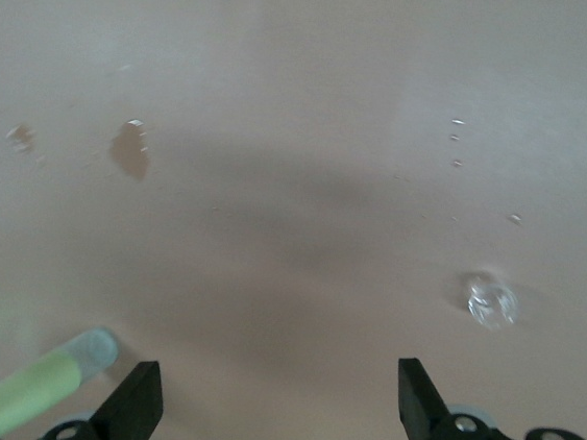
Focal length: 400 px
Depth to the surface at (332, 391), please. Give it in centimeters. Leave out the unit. 58.3
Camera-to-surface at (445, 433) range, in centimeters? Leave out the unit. 10.2
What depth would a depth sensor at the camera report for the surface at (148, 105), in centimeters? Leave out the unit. 60.0
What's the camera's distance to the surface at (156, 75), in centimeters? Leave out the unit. 58.7
